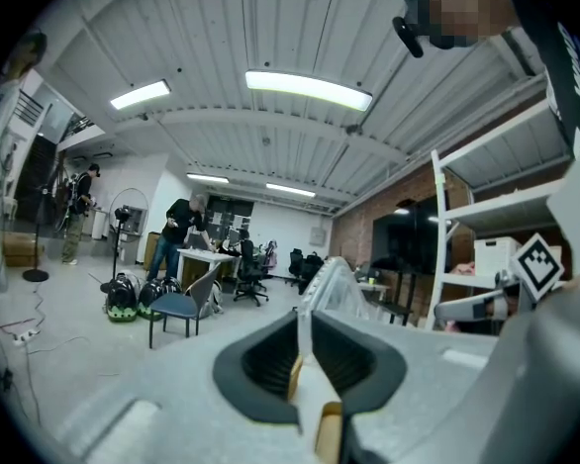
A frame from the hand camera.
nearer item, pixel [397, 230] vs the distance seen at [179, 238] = Pixel [397, 230].
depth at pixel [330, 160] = 266 cm.
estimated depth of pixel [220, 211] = 464 cm.
